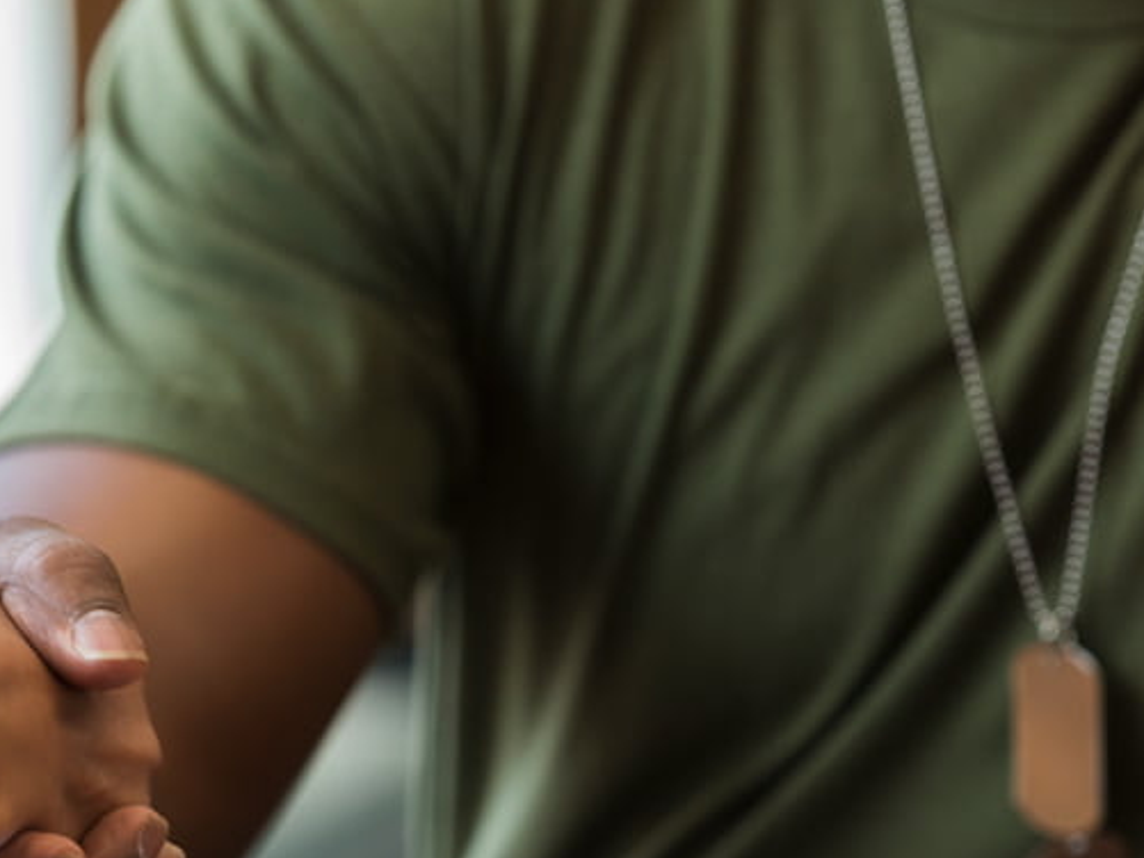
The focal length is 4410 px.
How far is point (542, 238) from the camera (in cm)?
133.4
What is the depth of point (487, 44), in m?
1.322
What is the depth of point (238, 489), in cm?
127.9
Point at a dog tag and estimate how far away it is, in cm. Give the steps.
Position in the image: (1060, 740)
Endpoints: (1051, 642), (1065, 840)
Size in the image = √((1065 − 1051)² + (840 − 642)²) = 198 px
True size ≈ 5.8 cm
Distance = focal length × true size ÷ size in the image = 4410 × 5.8 ÷ 198 = 129.2 cm
